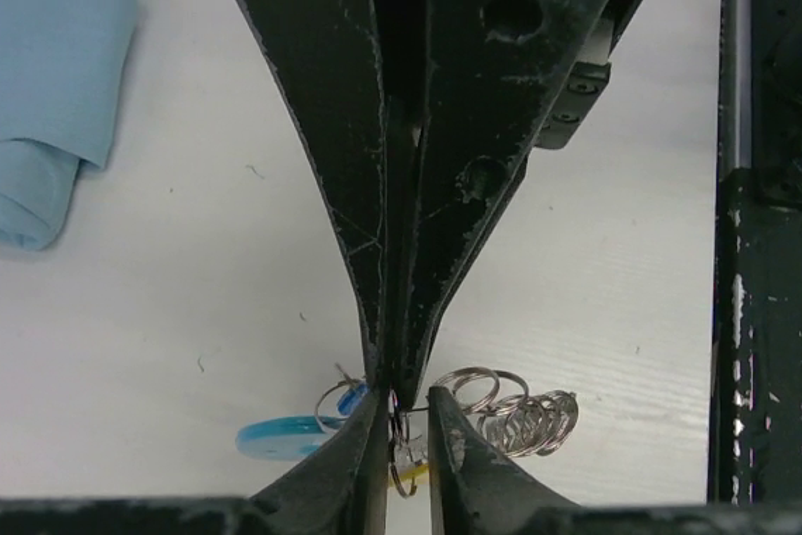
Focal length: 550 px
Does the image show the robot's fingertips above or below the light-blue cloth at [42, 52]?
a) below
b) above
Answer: a
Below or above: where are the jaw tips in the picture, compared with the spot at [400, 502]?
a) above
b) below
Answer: a
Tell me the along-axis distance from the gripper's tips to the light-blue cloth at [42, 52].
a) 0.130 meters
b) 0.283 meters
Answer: b
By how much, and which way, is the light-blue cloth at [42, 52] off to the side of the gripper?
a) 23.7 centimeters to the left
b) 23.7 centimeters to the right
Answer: a
